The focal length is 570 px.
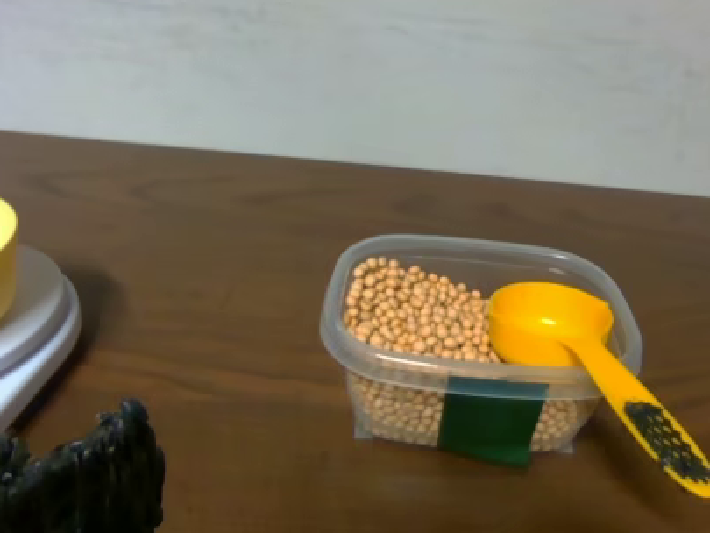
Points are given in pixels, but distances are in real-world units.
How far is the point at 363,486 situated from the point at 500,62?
43.6 centimetres

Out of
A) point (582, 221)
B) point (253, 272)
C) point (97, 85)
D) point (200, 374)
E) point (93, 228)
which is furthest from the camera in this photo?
point (97, 85)

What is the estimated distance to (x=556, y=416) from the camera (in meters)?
0.268

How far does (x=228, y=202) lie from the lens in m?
0.538

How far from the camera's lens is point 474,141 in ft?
1.954

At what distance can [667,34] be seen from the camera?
1.709 feet

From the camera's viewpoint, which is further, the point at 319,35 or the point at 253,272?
the point at 319,35

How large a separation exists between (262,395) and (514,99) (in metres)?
0.403

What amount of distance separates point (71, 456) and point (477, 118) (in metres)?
0.556

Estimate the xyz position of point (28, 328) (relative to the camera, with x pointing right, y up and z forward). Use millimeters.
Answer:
(-170, -33, 324)

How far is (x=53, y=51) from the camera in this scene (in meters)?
0.590

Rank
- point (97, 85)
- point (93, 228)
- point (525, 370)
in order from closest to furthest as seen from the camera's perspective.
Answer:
point (525, 370) → point (93, 228) → point (97, 85)

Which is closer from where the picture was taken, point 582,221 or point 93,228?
point 93,228

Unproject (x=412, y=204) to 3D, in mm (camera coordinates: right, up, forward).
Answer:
(57, 60, 543)

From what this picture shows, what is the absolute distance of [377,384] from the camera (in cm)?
26.8

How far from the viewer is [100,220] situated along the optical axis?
1.659ft

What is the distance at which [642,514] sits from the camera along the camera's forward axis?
0.263 meters

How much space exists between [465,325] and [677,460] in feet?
0.428

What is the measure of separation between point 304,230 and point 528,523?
0.999 feet

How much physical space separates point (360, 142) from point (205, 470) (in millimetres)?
401

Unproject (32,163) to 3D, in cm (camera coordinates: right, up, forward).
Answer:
(-31.4, 10.2, 60.4)

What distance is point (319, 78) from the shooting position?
57.8 centimetres

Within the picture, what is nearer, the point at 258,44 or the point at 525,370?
the point at 525,370
